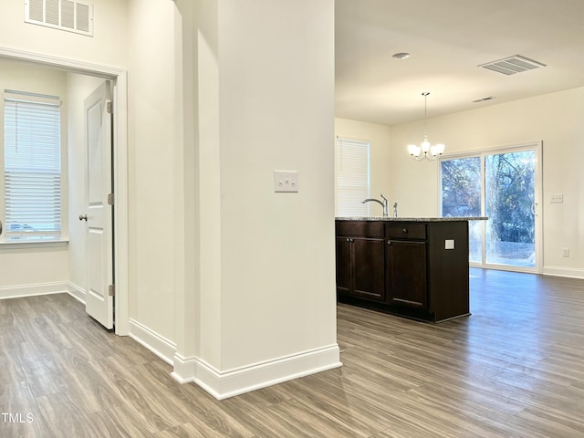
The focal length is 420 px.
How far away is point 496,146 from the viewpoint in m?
7.01

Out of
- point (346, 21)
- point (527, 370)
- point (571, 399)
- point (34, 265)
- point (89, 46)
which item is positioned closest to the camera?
point (571, 399)

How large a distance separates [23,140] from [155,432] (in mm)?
4584

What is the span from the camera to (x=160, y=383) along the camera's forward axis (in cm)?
232

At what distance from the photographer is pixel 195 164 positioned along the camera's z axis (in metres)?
2.34

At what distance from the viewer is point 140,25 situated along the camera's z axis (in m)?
3.17

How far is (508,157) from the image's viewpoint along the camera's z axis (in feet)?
22.7

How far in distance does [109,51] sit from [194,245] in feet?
6.48

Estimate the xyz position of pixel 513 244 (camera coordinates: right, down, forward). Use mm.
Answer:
(3596, 408, 6875)

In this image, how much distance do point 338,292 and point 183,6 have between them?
3.07 metres

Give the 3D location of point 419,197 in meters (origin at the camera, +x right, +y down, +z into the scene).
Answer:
(2.51, -0.42, 8.33)

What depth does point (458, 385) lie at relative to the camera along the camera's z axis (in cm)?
227

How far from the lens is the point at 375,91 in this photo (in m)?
6.25

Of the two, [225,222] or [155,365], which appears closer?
[225,222]

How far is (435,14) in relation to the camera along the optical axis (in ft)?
12.4

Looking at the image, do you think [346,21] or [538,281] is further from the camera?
[538,281]

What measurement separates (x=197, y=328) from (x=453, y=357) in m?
1.64

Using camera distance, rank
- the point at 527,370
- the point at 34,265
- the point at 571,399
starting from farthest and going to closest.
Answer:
the point at 34,265 → the point at 527,370 → the point at 571,399

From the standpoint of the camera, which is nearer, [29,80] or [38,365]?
[38,365]

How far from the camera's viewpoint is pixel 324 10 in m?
2.52

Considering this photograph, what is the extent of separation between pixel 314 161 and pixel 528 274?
5.44m

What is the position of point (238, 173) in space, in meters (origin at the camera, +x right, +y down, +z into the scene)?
(-0.28, -0.23, 2.19)

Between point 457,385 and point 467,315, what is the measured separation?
5.65 feet
